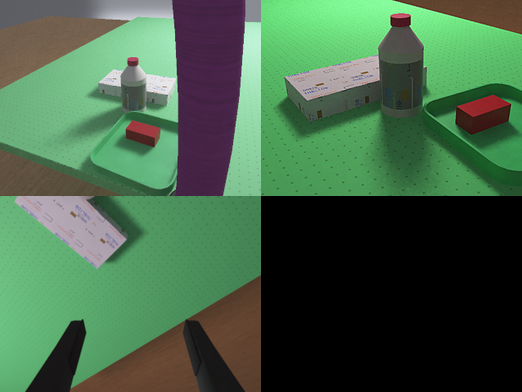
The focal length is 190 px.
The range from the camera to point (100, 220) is 41.9 cm.
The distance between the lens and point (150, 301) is 60.1 cm.
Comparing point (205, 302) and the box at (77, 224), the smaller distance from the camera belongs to the box at (77, 224).
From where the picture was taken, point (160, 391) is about 237.4 cm away.
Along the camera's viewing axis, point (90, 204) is 40.1 cm out.
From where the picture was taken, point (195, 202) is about 42.7 cm away.
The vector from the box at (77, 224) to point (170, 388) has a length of 239.3 cm.
